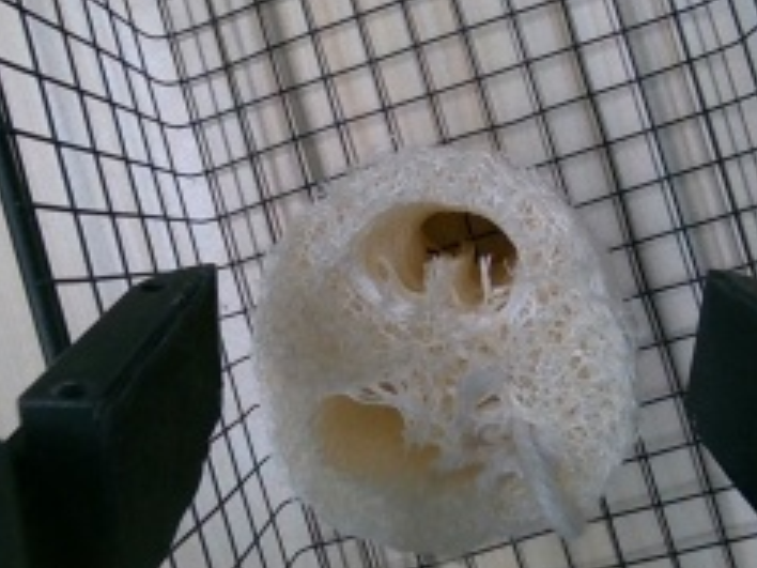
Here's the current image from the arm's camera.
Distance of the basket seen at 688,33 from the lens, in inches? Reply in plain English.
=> From the lens, the basket seen at 688,33 is about 6.9 inches away.
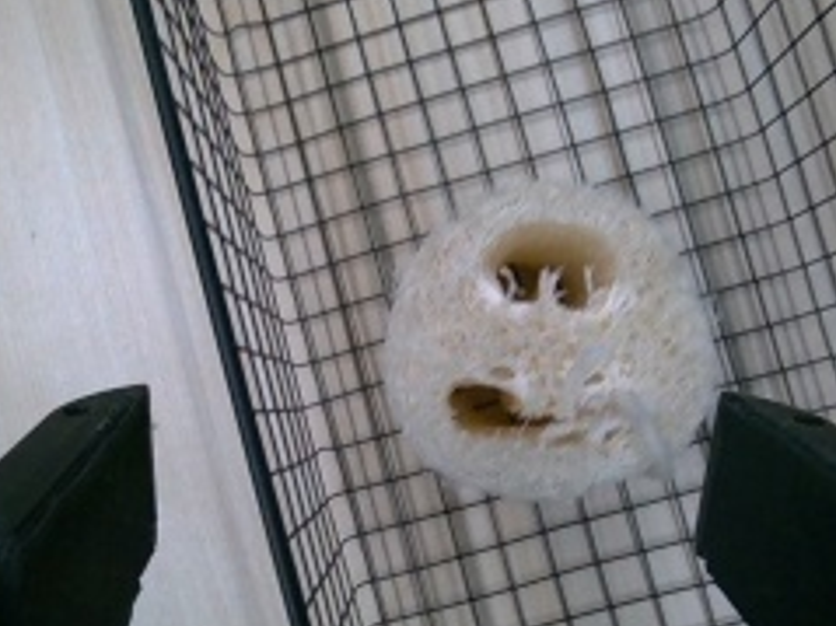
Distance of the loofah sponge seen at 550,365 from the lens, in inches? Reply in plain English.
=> From the lens, the loofah sponge seen at 550,365 is about 5.6 inches away.
